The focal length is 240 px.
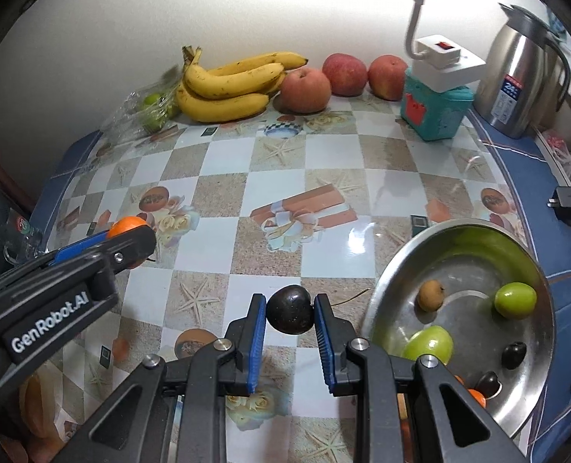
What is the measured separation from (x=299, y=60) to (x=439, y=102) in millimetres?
220

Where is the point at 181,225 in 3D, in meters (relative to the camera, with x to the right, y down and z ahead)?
(-0.119, -0.007, 0.250)

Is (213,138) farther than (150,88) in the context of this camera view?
No

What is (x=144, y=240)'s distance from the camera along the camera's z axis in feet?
0.391

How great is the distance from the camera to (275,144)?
0.285 meters

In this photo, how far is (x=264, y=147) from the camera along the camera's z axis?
285mm

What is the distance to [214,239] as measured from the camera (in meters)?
0.235

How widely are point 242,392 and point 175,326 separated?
0.545 ft

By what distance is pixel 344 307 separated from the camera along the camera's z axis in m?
0.187

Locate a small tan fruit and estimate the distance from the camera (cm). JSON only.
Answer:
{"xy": [431, 295], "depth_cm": 15.8}

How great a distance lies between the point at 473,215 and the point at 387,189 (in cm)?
11.1

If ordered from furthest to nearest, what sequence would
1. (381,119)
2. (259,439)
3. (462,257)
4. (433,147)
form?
(381,119) → (433,147) → (462,257) → (259,439)

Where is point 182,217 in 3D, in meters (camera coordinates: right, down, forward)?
(-0.121, -0.017, 0.255)

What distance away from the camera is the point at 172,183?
0.284 meters

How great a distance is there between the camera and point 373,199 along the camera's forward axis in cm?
22.8

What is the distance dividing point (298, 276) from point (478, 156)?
31.2 centimetres

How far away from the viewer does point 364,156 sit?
0.257 metres

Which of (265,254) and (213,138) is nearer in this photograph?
(265,254)
